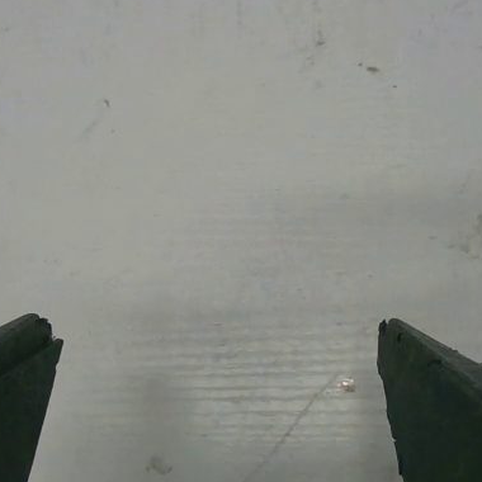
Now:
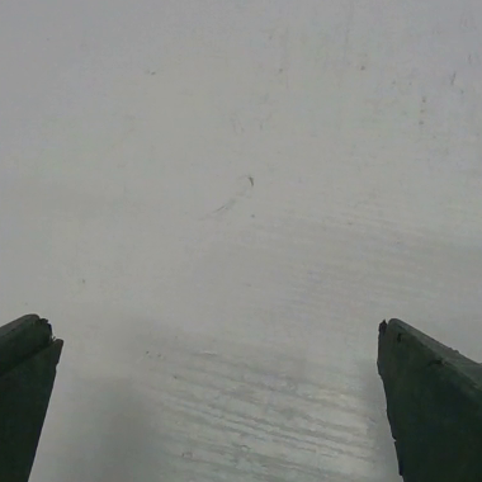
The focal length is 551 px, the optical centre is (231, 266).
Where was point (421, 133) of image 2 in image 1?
[241, 32]
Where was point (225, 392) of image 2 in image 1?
[115, 276]
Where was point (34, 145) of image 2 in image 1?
out of view
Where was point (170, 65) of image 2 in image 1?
[19, 19]
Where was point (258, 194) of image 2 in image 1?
[114, 113]
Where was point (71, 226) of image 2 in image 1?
out of view
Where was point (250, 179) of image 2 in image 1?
[106, 102]
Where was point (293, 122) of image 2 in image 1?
[134, 46]
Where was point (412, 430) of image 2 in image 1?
on the gripper
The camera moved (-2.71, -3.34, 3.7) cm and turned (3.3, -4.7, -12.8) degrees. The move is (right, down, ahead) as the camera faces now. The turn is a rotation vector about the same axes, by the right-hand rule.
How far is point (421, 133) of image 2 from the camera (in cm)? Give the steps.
Same point in image 1: (241, 32)
Lens distortion: small
Corrected for the turn = (241, 32) rotated by (-3.3, 4.7, 12.8) degrees = (333, 79)
Disparity in x = 333 - 421 = -88 px
Pixels from centre = 333 - 231 = 102 px
Depth = (focal length * move right - pixels from centre * move ahead) / disparity = (551 * (-2.71) - 102 * 3.7) / (-88) = (-1493.21 - 377.4) / (-88) = -1870.61 / (-88) = 21.3 cm
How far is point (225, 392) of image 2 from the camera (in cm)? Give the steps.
Same point in image 1: (115, 276)
Lens distortion: small
Corrected for the turn = (115, 276) rotated by (-3.3, 4.7, 12.8) degrees = (158, 287)
Disparity in y = 287 - 392 = -105 px
Pixels from centre = 287 - 266 = 21 px
Depth = (focal length * move down - pixels from centre * move ahead) / disparity = (551 * (-3.34) - 21 * 3.7) / (-105) = (-1840.34 - 77.7) / (-105) = -1918.04 / (-105) = 18.3 cm
